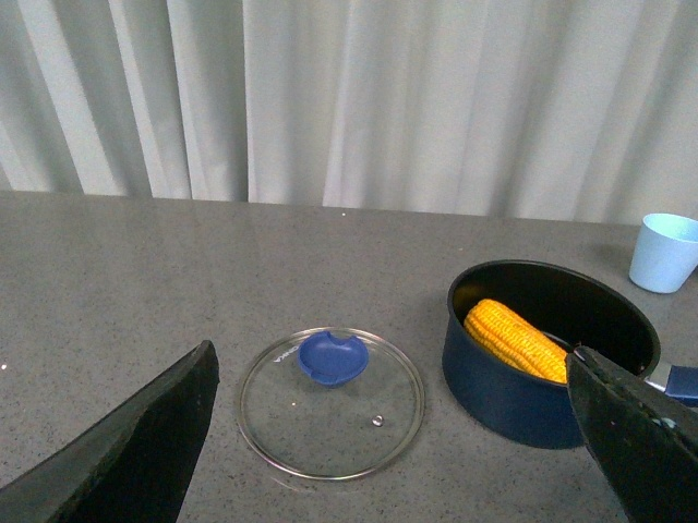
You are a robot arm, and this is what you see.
Input: Do you think the point at (626, 205) or the point at (364, 429) is closer to the camera?
Output: the point at (364, 429)
Input: Depth of the lid @ (329, 403) from the viewer in centimeters?
Output: 39 cm
Input: Need depth of the point at (202, 187) from the camera. [centimeters]
Output: 73 cm
